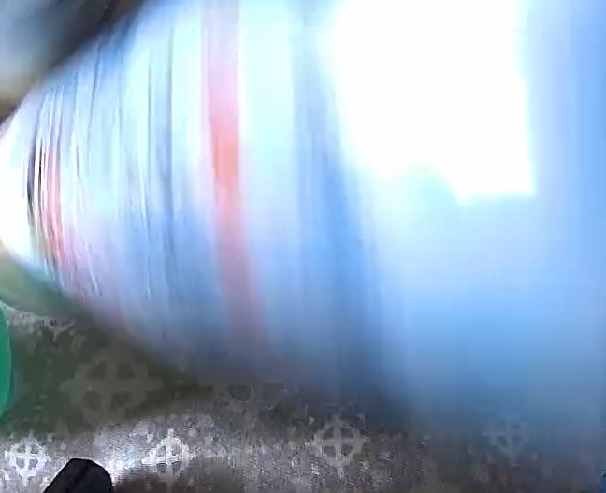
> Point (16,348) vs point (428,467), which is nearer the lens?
point (428,467)
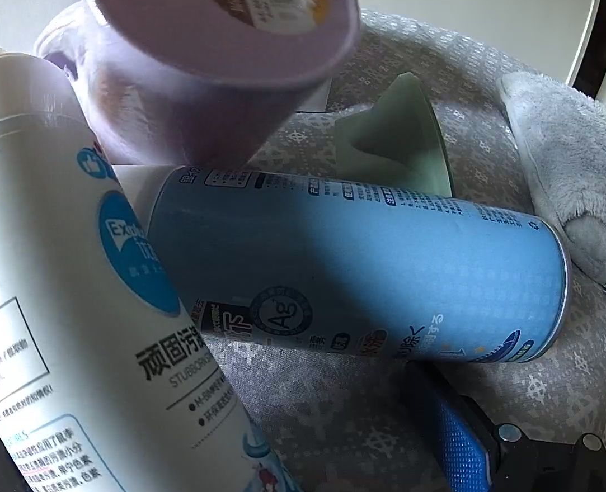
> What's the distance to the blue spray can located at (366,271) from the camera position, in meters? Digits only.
0.078
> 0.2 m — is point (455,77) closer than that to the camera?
no
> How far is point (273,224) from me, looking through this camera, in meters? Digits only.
0.077
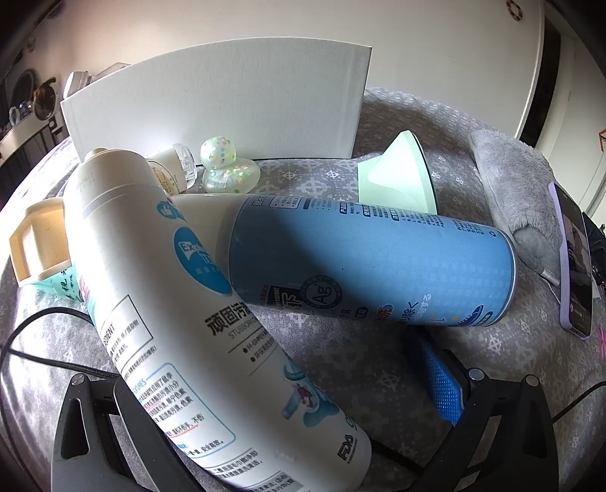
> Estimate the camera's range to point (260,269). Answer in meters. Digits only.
0.081
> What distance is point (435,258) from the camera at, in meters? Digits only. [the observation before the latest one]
0.081
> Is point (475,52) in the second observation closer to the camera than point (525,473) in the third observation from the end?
no
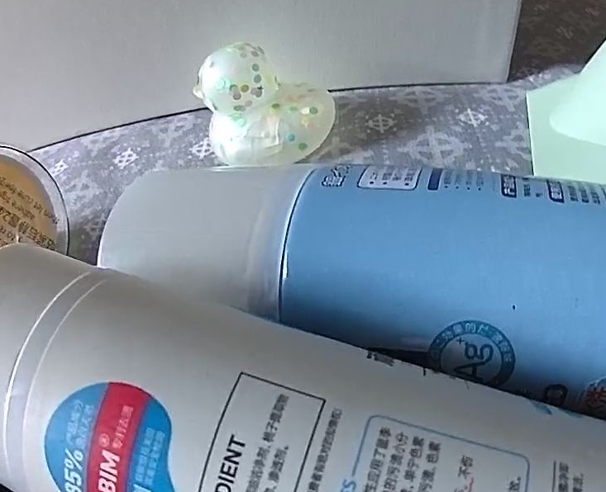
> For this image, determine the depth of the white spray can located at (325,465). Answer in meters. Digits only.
0.058
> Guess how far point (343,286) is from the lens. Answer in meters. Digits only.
0.094
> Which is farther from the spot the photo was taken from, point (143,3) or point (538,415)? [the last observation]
point (143,3)
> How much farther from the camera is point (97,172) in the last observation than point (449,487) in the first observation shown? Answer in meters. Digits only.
0.088
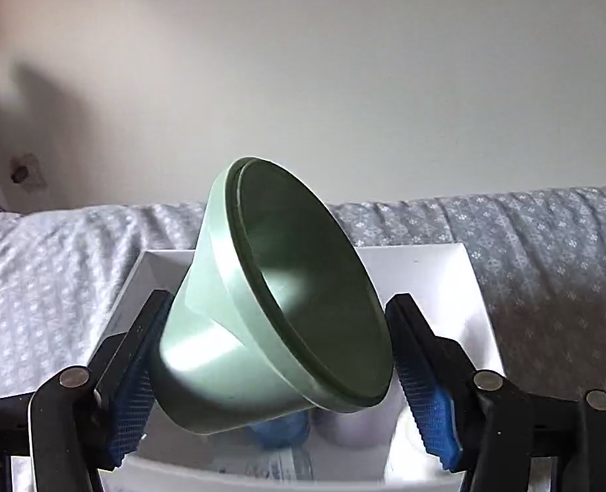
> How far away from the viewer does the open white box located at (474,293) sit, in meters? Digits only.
0.307
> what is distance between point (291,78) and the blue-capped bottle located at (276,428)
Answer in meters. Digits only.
0.919
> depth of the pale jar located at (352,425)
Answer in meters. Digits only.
0.336
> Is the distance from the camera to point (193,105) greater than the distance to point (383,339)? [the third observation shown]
yes
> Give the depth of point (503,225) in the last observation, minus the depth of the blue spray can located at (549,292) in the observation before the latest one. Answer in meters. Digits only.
0.448
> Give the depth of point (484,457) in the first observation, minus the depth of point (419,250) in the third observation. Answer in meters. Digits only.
0.037
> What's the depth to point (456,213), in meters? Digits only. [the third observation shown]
0.171
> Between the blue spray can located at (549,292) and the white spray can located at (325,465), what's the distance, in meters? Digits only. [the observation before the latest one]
0.051
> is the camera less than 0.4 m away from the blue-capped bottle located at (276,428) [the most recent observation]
yes
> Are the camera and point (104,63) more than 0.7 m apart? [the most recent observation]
yes
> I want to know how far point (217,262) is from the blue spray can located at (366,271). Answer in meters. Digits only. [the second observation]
0.034
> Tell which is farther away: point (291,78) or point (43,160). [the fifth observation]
point (43,160)
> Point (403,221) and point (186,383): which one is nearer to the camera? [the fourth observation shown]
point (186,383)
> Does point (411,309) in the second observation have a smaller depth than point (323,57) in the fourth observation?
yes
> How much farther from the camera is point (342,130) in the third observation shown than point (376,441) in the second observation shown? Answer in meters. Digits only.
0.089
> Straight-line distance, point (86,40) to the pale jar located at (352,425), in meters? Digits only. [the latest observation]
1.203
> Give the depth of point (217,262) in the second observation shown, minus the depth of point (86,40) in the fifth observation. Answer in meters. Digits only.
-0.894
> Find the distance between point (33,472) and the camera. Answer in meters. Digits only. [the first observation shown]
0.115
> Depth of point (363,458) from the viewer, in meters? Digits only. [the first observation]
0.117
